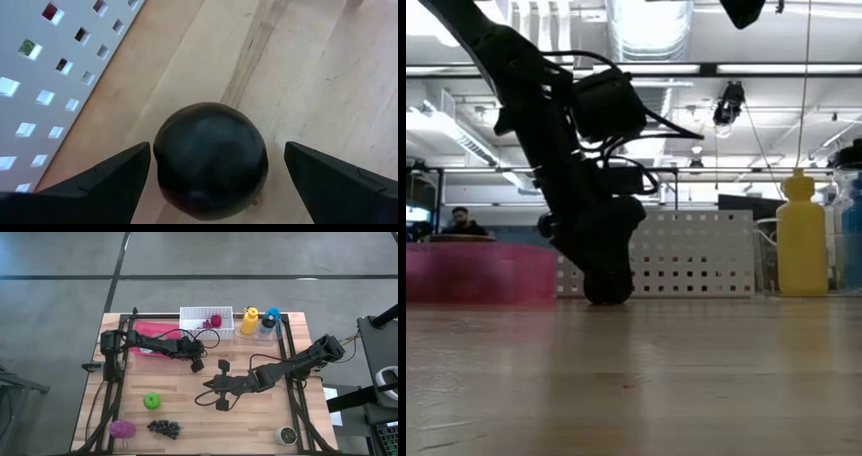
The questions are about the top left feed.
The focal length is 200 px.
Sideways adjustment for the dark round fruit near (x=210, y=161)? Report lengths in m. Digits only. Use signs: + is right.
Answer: -0.006
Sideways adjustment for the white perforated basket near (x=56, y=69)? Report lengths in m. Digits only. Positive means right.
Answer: -0.089
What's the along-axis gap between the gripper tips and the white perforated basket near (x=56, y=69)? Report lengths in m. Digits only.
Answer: 0.014
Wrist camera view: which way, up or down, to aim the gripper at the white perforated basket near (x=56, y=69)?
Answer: up
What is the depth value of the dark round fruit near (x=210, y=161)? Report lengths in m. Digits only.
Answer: 0.085
